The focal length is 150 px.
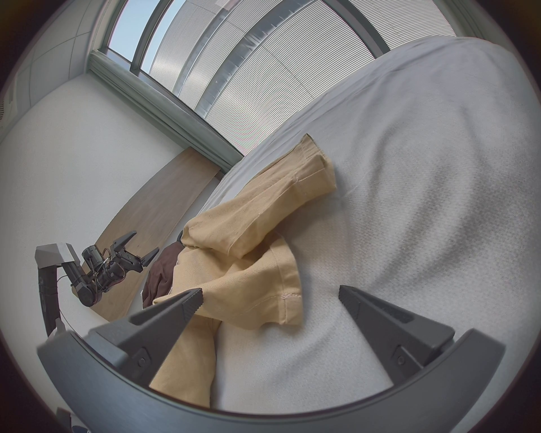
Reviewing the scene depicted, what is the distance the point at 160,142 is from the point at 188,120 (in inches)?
14.44

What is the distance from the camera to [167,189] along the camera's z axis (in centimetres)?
98.3

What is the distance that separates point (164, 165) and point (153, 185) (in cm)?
26.0

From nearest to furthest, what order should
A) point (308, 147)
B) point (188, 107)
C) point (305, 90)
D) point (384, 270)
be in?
point (384, 270) < point (308, 147) < point (305, 90) < point (188, 107)

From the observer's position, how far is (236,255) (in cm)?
13.4

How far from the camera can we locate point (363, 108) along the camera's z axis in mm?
171

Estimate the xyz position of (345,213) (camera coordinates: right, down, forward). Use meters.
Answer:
(0.054, -0.002, 0.097)

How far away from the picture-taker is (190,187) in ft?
3.64

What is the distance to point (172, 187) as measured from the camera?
1011 mm

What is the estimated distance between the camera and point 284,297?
8.6 centimetres

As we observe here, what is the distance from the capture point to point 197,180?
3.820ft

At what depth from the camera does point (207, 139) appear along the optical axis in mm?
1124

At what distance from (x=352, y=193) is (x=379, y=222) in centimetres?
3.5

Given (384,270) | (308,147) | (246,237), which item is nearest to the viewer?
(384,270)

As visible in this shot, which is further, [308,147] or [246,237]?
[308,147]

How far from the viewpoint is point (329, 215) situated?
0.355ft

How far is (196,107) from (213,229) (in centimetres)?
148.5

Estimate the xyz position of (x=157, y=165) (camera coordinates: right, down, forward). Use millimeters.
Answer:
(-959, -437, 1021)

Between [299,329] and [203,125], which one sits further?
[203,125]

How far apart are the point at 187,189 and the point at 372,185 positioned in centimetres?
125.6

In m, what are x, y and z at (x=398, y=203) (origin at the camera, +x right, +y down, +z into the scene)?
(0.076, -0.008, 0.069)

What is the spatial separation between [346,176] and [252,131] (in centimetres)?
124.0
